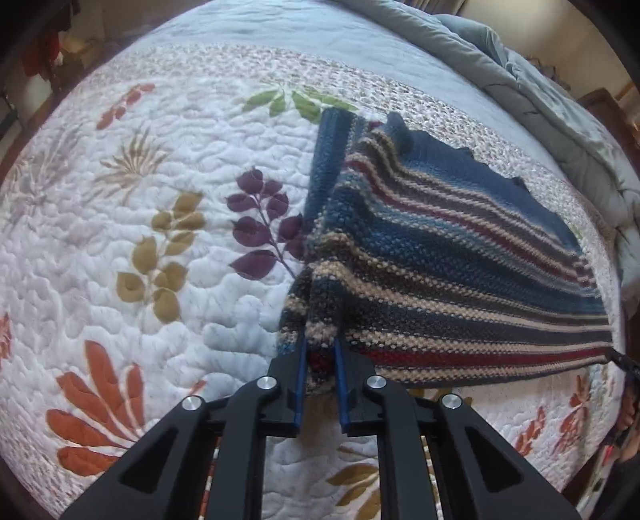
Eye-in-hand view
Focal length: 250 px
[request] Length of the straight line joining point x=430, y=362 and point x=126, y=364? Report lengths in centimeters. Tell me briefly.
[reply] The distance of point x=430, y=362 from point x=126, y=364 is about 19 cm.
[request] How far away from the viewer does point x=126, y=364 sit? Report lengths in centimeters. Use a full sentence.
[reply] Relative to the camera, point x=126, y=364 sits at a depth of 11 cm.
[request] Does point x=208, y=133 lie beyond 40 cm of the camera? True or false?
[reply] false
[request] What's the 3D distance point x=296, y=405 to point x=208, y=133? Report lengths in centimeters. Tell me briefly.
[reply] From point x=296, y=405 to point x=208, y=133 it is 23 cm.
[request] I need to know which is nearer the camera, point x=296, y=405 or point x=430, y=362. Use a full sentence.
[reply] Looking at point x=296, y=405 and point x=430, y=362, the camera sits closer to point x=296, y=405.
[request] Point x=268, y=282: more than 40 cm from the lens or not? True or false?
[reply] false
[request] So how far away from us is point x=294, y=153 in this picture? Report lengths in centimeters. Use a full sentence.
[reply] In this image, the depth of point x=294, y=153 is roughly 20 cm.
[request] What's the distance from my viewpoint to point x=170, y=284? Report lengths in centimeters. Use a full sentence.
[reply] The distance from the camera to point x=170, y=284 comes out to 14 cm.
